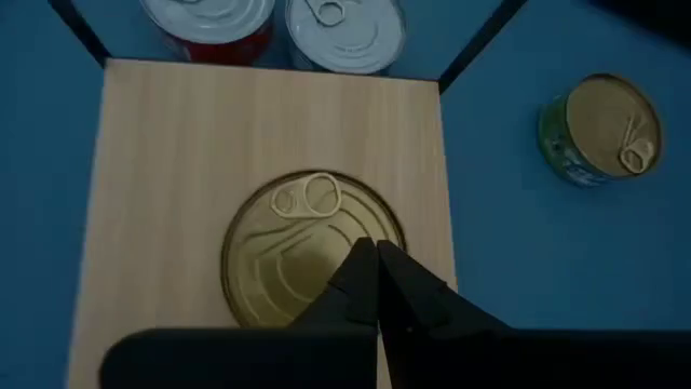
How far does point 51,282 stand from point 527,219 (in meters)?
0.329

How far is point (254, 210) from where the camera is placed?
16.8 cm

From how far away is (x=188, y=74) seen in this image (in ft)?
0.680

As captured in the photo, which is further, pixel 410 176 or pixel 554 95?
pixel 554 95

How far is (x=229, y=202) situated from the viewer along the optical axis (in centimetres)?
19.5

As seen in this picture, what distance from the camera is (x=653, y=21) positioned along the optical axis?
0.329m

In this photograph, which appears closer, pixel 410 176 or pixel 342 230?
pixel 342 230

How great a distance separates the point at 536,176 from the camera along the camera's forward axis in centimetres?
28.4

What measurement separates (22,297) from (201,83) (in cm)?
16.4

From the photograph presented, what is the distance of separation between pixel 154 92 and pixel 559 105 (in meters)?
0.291

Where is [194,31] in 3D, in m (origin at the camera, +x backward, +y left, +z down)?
(-0.227, 0.100, -0.109)

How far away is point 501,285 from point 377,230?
0.135 m

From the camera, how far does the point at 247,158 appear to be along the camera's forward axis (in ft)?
0.664

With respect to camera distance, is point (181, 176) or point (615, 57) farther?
point (615, 57)

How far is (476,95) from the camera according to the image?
29.1 cm

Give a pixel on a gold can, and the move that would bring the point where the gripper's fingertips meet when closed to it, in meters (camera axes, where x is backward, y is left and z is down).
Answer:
(311, 251), offset (-0.058, 0.027, 0.007)

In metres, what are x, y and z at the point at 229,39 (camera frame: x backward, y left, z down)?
(-0.230, 0.078, -0.105)

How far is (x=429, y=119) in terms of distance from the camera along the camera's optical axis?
0.744 feet
